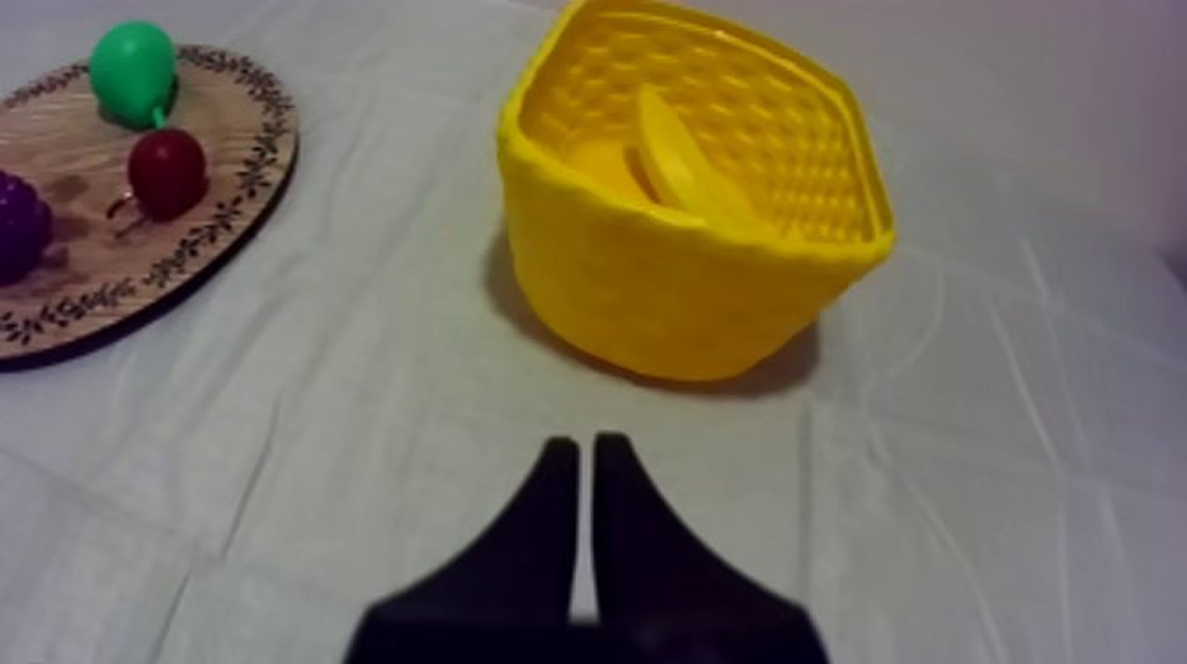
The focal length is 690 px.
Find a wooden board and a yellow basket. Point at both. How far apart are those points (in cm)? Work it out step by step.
Wooden board: pixel (105, 276), depth: about 28.4 cm
Yellow basket: pixel (677, 299), depth: about 27.8 cm
Offset in the image plane: about 28.9 cm
Depth offset = 28.4 - 27.8 = 0.6 cm
Straight-line distance = sqrt(offset in the image plane^2 + depth offset^2) = sqrt(28.9^2 + 0.6^2) = 28.9 cm
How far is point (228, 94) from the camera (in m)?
0.393
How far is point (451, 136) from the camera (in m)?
0.421
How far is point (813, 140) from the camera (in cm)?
39.5
